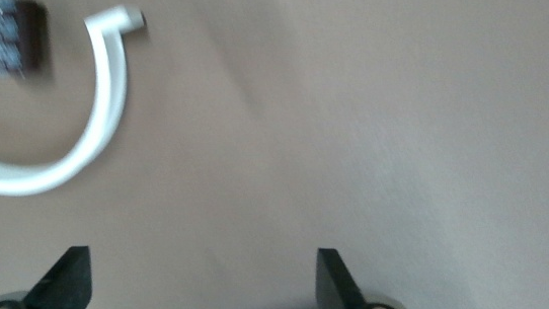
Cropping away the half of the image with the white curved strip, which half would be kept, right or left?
Right

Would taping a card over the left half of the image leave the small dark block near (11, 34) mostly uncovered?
No

